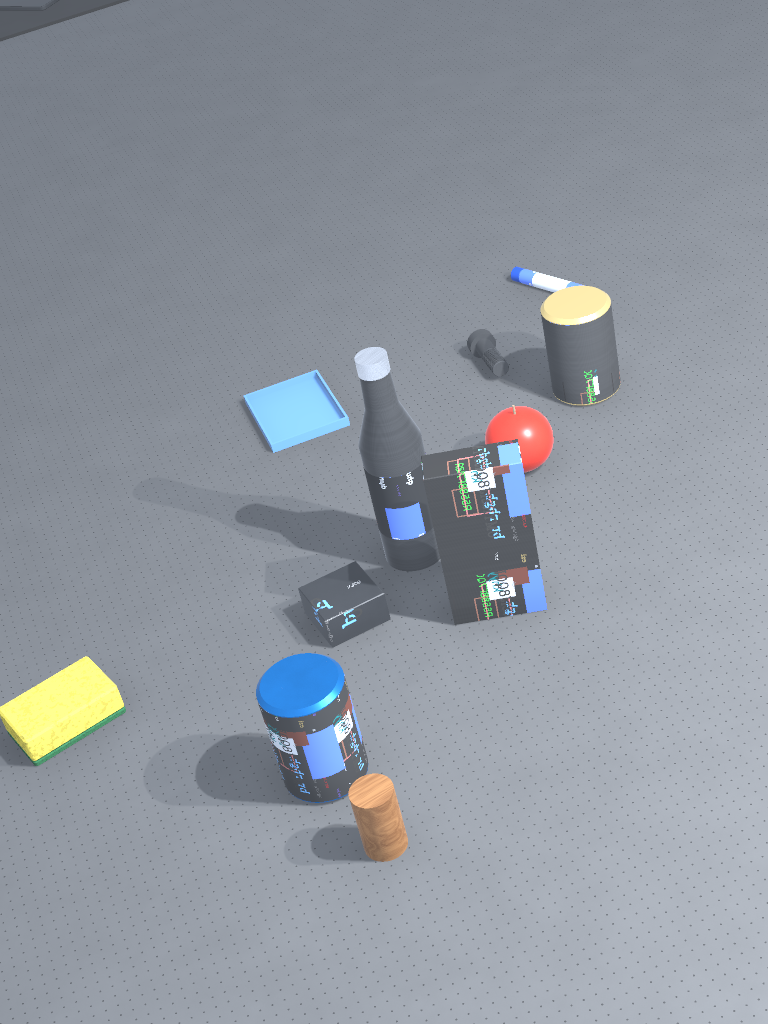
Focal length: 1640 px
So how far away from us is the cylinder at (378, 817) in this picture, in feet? 4 ft
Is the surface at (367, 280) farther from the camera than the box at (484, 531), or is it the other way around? the surface at (367, 280)
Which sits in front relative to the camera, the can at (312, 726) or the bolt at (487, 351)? the can
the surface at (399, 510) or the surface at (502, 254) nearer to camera the surface at (399, 510)
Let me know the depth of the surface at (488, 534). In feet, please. 5 ft
